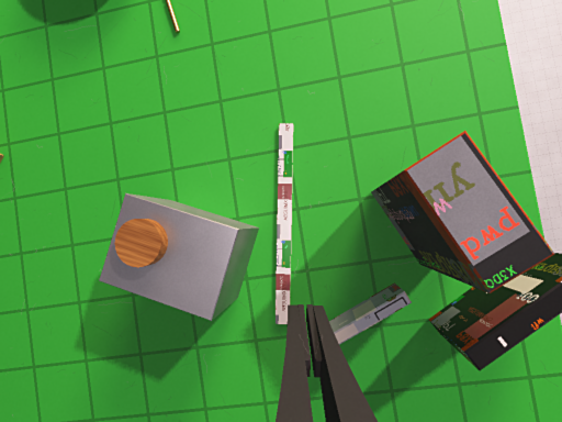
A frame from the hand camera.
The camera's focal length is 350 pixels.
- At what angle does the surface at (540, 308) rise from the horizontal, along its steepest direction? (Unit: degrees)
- 1 degree
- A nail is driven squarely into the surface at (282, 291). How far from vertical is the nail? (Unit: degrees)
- 0 degrees
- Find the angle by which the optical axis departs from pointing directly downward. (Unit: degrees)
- 7 degrees
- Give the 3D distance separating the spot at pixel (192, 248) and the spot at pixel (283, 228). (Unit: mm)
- 67 mm
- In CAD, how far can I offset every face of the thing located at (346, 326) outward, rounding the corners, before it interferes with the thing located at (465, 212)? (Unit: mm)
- 19 mm
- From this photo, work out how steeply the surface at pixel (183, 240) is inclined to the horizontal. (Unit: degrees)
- 0 degrees
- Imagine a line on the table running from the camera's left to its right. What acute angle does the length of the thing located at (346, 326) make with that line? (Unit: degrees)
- 32 degrees
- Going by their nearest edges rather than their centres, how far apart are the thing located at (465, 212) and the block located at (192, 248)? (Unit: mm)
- 76 mm
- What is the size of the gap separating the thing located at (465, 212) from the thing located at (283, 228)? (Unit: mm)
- 50 mm
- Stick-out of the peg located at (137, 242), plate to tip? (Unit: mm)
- 8 mm
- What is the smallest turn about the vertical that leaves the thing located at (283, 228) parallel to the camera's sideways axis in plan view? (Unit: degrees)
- 89 degrees
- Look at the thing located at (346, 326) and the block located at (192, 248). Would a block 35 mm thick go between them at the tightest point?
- yep
